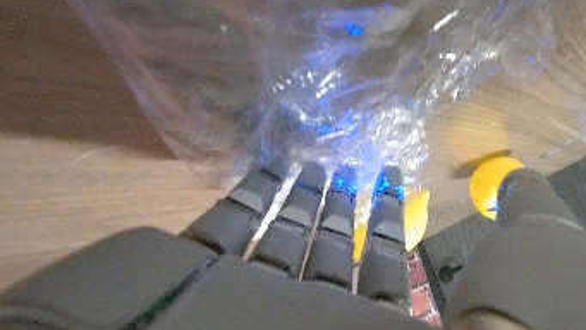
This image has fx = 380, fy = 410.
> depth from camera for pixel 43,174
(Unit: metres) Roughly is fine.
0.16
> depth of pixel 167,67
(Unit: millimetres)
118
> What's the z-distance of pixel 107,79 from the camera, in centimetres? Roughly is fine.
12
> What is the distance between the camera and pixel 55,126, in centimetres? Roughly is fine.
13
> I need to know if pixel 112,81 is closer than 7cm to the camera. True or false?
False
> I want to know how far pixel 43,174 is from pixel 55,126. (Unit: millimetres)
30
